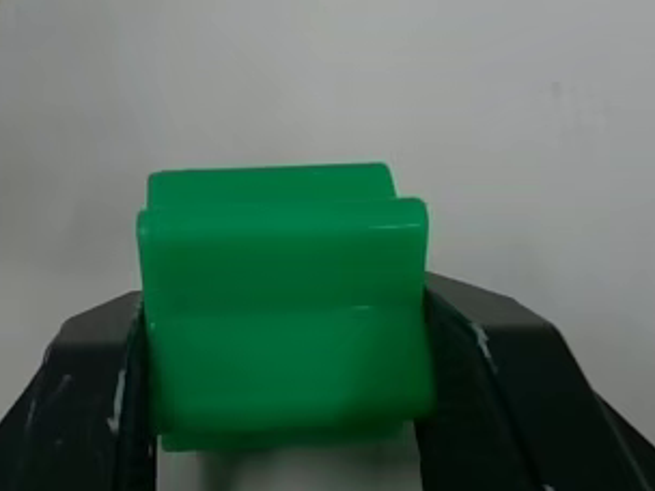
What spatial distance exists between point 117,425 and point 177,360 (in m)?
0.02

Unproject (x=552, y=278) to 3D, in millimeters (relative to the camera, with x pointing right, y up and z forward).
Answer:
(29, -4, 116)

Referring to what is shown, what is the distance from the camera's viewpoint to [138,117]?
13.3cm

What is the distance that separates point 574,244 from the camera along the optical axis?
119mm

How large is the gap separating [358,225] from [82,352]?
0.03m

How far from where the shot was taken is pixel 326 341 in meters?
0.09

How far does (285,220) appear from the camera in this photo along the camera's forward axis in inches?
3.33

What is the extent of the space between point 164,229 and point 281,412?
0.02m

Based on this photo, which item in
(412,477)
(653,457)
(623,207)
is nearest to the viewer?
(653,457)

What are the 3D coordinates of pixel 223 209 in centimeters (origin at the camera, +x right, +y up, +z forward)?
(-1.1, 0.4, 8.5)

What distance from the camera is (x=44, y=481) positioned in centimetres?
6.2

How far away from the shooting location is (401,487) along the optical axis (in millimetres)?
101

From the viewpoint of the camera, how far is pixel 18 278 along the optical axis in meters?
0.12

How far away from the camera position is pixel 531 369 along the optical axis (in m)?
0.07

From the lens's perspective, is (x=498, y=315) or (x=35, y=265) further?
(x=35, y=265)

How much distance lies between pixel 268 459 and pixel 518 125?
6.3 cm

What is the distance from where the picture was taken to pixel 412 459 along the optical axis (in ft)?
0.34

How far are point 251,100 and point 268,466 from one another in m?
0.06

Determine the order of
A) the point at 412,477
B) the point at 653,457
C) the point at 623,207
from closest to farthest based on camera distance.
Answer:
the point at 653,457
the point at 412,477
the point at 623,207

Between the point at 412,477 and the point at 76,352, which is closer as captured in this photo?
the point at 76,352

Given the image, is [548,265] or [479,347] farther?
[548,265]

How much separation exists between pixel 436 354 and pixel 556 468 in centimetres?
2.2

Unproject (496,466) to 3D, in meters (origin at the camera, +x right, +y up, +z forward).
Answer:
(0.014, -0.018, 0.072)
